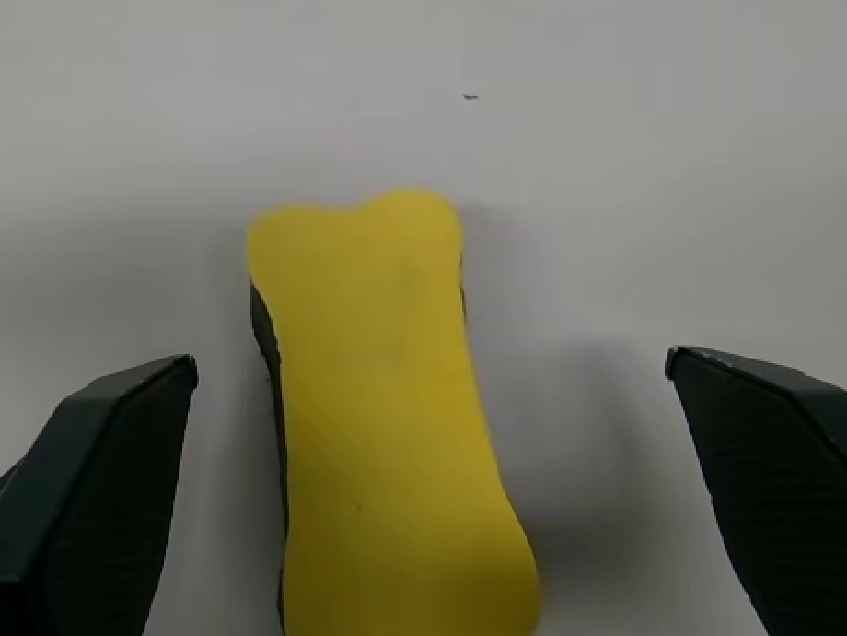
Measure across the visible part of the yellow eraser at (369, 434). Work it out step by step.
Real span ~ 2.9 cm
Edges: (281, 450), (484, 415)
Span in pixels = sqrt((484 - 281)**2 + (450 - 415)**2) = 206 px
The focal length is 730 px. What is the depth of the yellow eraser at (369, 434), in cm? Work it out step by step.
Distance from the camera = focal length * real span / span in pixels = 730 * 2.9 / 206 = 10.3 cm
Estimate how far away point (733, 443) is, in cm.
8.7
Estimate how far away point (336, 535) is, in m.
0.094
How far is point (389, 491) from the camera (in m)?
0.097
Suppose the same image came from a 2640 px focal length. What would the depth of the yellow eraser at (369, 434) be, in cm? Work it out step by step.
Distance from the camera = focal length * real span / span in pixels = 2640 * 2.9 / 206 = 37.2 cm
